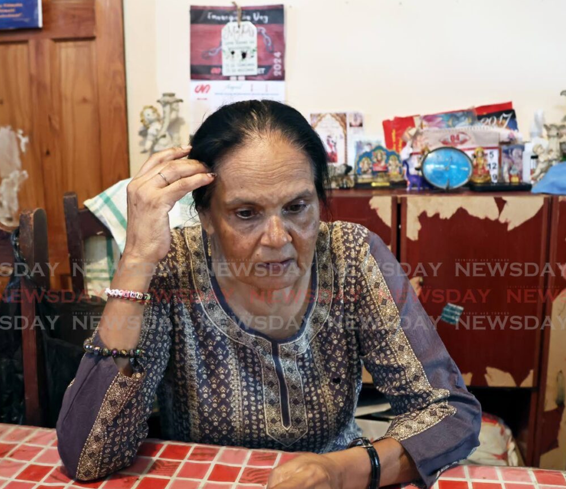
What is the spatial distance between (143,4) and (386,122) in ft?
3.90

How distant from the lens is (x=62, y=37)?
238 centimetres

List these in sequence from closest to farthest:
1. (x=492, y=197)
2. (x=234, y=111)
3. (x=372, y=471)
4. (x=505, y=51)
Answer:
1. (x=372, y=471)
2. (x=234, y=111)
3. (x=492, y=197)
4. (x=505, y=51)

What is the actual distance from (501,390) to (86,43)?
2.32m

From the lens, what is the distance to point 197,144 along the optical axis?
118cm

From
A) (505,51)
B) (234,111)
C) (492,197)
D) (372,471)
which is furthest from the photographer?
(505,51)

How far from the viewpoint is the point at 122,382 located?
103 centimetres

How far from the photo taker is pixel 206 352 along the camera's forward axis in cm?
123

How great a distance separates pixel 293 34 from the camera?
2.33 metres

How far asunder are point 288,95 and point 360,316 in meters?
1.41

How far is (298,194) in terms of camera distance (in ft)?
3.62

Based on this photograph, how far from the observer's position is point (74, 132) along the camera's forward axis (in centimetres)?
247

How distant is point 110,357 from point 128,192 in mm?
343

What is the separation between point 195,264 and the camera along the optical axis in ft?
4.19

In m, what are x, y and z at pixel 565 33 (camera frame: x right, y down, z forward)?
(1.16, -0.87, 2.21)

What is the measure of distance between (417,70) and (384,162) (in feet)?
1.39

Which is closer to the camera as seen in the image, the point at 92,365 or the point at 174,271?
the point at 92,365

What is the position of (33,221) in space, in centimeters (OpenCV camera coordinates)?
(-57, -5, 123)

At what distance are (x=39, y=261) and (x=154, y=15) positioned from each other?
1546 millimetres

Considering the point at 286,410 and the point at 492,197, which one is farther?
the point at 492,197

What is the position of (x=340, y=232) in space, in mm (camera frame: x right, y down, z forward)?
(143, -31, 1330)

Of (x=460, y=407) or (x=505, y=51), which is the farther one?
(x=505, y=51)

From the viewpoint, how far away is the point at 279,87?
2.37 m
